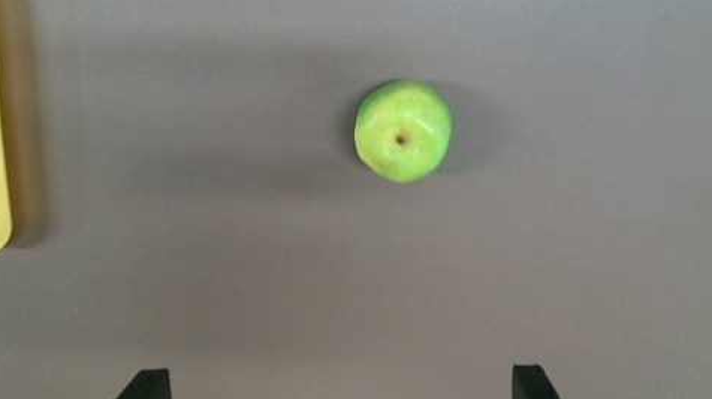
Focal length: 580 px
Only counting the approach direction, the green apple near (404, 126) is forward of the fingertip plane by 284 mm.
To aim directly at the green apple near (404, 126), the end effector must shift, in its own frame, up.
